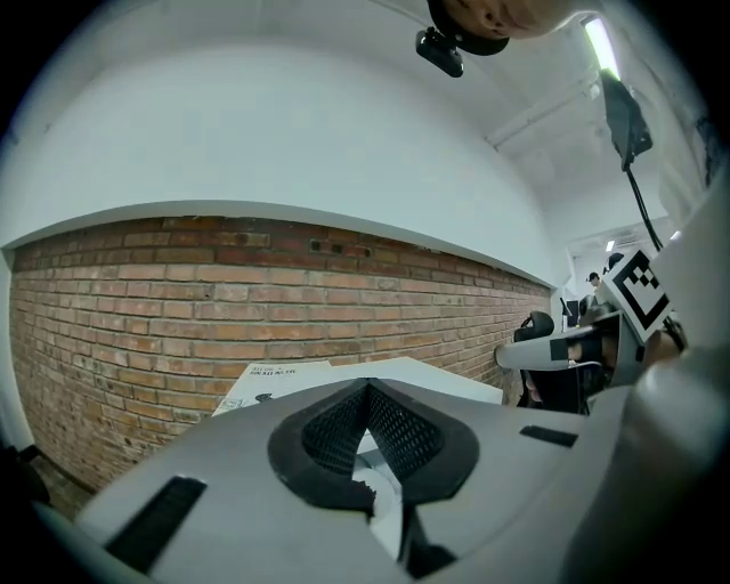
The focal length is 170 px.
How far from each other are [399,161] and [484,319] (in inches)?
38.93

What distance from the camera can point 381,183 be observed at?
1.776ft

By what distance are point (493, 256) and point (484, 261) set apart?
8.6 centimetres

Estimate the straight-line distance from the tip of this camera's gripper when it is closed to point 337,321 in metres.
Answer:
0.482

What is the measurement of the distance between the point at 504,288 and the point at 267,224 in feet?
5.032

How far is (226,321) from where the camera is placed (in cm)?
44.0

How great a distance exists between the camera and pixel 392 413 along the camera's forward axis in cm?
7.8

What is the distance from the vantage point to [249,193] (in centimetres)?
37.3

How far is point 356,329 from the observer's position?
60.3cm

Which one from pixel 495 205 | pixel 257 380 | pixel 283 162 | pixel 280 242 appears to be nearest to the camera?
pixel 257 380

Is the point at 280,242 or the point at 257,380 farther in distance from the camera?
the point at 280,242

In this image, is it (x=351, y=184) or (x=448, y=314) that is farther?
(x=448, y=314)

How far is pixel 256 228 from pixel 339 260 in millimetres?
309

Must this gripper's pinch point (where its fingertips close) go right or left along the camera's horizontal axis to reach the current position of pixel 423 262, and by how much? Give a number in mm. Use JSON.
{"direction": "right", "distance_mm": 267}

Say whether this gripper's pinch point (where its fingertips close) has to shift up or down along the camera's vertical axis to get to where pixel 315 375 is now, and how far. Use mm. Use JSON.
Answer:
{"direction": "down", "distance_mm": 117}

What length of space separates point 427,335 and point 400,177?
668 millimetres

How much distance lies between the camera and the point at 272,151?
0.395m

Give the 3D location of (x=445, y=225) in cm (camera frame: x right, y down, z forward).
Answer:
(34.0, -28.3, 65.7)

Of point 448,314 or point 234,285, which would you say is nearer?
point 234,285

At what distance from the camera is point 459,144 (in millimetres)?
812

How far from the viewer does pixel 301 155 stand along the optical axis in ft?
1.417

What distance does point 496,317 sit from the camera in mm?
1013

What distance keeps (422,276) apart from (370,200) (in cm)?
40.9

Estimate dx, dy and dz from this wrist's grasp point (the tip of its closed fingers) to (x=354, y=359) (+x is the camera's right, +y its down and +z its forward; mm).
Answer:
(-44, 186, 476)

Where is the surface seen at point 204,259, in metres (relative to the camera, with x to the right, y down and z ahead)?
(-0.507, -0.106, 0.427)

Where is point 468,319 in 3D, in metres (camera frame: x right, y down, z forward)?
(0.577, 0.153, 0.867)

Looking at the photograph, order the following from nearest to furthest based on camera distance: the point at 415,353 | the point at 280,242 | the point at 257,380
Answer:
the point at 257,380 → the point at 280,242 → the point at 415,353
